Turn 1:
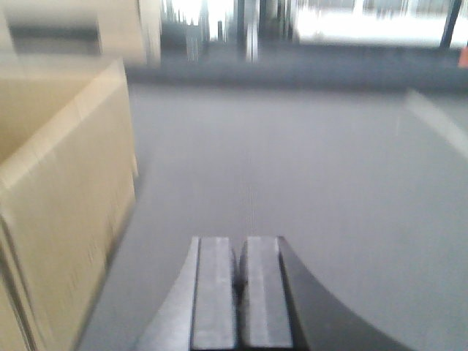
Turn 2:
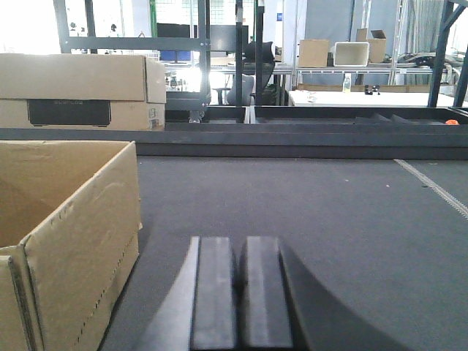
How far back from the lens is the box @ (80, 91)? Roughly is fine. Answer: Roughly 1.05 m from the viewpoint.
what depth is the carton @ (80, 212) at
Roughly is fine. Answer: Maybe 0.36 m.
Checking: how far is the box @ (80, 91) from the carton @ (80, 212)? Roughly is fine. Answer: That's roughly 0.79 m.
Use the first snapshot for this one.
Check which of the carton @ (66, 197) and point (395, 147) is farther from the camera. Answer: That's point (395, 147).
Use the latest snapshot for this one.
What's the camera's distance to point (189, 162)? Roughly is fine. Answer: 1.05 m or so.
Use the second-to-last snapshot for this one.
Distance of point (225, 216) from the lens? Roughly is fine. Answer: Point (225, 216) sits about 0.54 m away.
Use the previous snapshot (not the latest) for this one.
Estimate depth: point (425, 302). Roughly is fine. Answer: The depth is 0.41 m.
